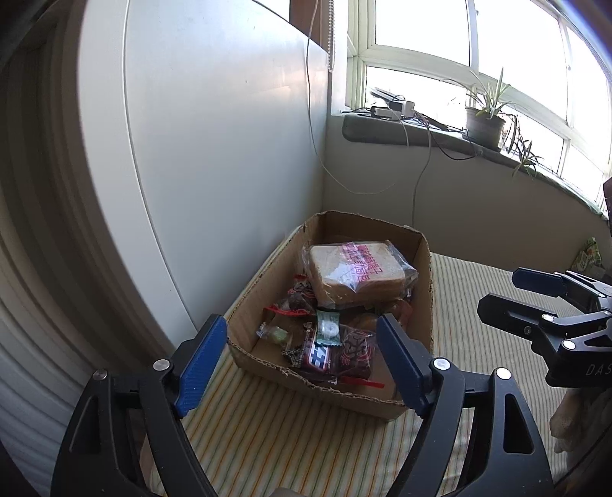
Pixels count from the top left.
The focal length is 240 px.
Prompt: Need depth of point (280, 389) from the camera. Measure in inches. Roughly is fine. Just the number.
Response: 8

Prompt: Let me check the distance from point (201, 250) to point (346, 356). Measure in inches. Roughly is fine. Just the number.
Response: 7

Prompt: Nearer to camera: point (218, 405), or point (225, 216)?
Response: point (218, 405)

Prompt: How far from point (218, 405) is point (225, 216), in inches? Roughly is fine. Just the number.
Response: 8

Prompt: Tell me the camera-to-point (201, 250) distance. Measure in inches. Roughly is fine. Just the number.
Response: 9

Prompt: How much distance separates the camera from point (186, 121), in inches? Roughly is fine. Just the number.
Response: 6

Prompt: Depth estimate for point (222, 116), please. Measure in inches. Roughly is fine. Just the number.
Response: 8

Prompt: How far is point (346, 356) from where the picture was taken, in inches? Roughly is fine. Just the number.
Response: 7

